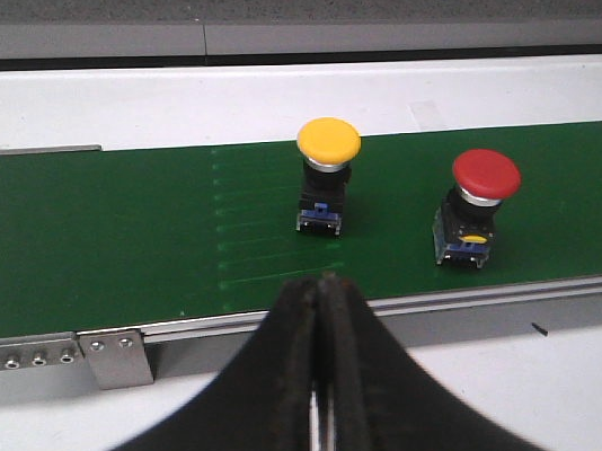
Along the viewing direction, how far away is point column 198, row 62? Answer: 601 mm
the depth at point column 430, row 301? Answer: 350 mm
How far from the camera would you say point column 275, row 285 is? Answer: 344 mm
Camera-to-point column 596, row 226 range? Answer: 387 mm
